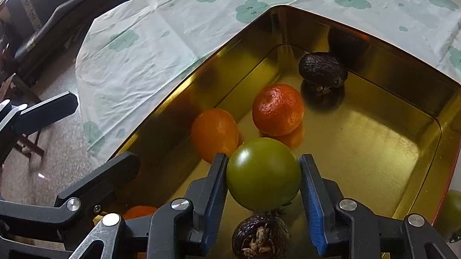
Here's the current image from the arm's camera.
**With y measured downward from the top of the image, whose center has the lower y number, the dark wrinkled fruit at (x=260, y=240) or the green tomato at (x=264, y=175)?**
The green tomato.

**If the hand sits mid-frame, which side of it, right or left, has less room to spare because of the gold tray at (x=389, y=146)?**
Right.

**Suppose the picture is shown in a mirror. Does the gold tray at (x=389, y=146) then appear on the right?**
No.

